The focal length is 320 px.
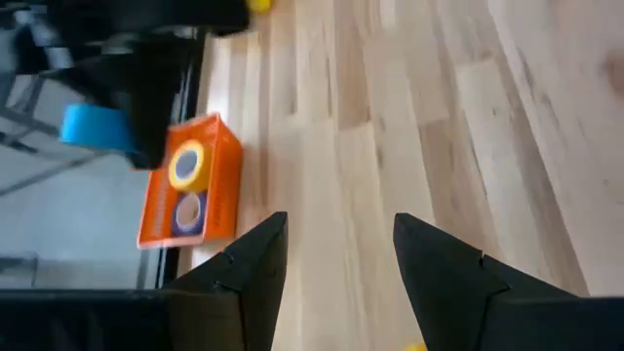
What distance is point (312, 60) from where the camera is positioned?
0.407 m

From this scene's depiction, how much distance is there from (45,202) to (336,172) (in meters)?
3.185

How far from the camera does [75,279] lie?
2.026 meters

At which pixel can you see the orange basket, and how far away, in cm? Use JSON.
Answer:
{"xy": [190, 185], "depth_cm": 36.7}

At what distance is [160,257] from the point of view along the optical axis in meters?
0.401

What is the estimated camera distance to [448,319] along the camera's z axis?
0.072 meters

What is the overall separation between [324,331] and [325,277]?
0.047 meters

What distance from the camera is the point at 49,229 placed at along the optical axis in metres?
2.403

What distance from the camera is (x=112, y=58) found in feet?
0.556

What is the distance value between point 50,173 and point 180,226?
3158 mm

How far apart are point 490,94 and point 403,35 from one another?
12.3 cm

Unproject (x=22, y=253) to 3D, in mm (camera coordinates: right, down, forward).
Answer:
(-2294, 589, 2459)

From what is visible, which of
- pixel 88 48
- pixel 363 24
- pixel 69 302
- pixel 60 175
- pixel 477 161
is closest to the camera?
pixel 69 302

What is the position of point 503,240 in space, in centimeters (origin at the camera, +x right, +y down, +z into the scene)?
(14.7, 4.8, 24.2)

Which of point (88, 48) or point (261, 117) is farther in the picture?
point (261, 117)

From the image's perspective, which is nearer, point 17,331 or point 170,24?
point 17,331

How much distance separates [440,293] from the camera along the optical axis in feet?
0.249

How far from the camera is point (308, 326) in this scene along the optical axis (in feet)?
0.970
